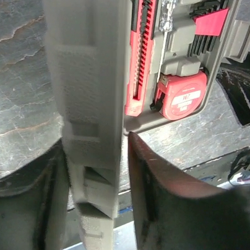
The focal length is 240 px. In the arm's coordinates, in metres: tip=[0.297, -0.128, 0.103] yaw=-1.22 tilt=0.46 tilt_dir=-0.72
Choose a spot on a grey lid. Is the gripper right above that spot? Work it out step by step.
Grey lid: pixel (87, 50)
Where the gripper would land: (59, 70)
Offset right in the picture ≈ -0.015 m, ignoring height (the point only appears right of the landing spot because of the viewpoint)
Offset up in the picture ≈ 0.072 m
Picture right, in the arm's axes = (cos(yaw), sin(yaw)) = (cos(-1.22), sin(-1.22)) = (0.344, -0.939)
Picture up, in the arm's axes = (-sin(yaw), cos(yaw)) = (0.939, 0.344)
Move = offset right × picture right + offset up × picture up = -0.015 × (0.344, -0.939) + 0.072 × (0.939, 0.344) = (0.062, 0.039) m
Goal = tip + move = (0.297, -0.128) + (0.062, 0.039) = (0.359, -0.089) m
Distance to move = √(0.062² + 0.039²) = 0.073 m
Lined up (within 0.02 m)? 0.073 ≥ 0.02, so no
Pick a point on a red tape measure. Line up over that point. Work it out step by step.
Red tape measure: pixel (183, 94)
Where the gripper would land: (59, 70)
Offset right in the picture ≈ 0.127 m
Offset up in the picture ≈ -0.044 m
Picture right, in the arm's axes = (cos(yaw), sin(yaw)) = (cos(-1.22), sin(-1.22)) = (0.344, -0.939)
Picture up, in the arm's axes = (-sin(yaw), cos(yaw)) = (0.939, 0.344)
Move = offset right × picture right + offset up × picture up = 0.127 × (0.344, -0.939) + (-0.044) × (0.939, 0.344) = (0.002, -0.134) m
Goal = tip + move = (0.297, -0.128) + (0.002, -0.134) = (0.299, -0.262) m
Distance to move = √(0.002² + (-0.134)²) = 0.134 m
Lined up already (within 0.02 m)? 0.134 ≥ 0.02, so no
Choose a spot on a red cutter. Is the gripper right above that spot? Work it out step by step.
Red cutter: pixel (140, 50)
Where the gripper would land: (59, 70)
Offset right in the picture ≈ 0.070 m
Offset up in the picture ≈ 0.015 m
Picture right, in the arm's axes = (cos(yaw), sin(yaw)) = (cos(-1.22), sin(-1.22)) = (0.344, -0.939)
Picture up, in the arm's axes = (-sin(yaw), cos(yaw)) = (0.939, 0.344)
Move = offset right × picture right + offset up × picture up = 0.070 × (0.344, -0.939) + 0.015 × (0.939, 0.344) = (0.038, -0.061) m
Goal = tip + move = (0.297, -0.128) + (0.038, -0.061) = (0.335, -0.189) m
Distance to move = √(0.038² + (-0.061)²) = 0.072 m
Lined up (within 0.02 m)? 0.072 ≥ 0.02, so no
